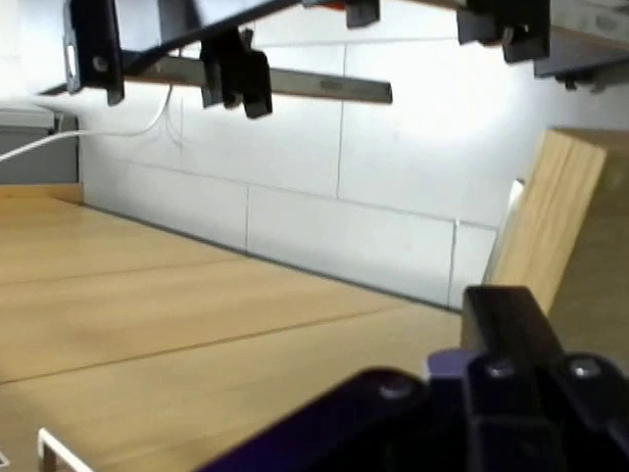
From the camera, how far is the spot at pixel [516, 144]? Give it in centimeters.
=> Approx. 117 centimetres
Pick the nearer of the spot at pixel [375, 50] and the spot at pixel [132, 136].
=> The spot at pixel [375, 50]
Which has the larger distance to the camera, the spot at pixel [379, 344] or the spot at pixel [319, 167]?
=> The spot at pixel [319, 167]
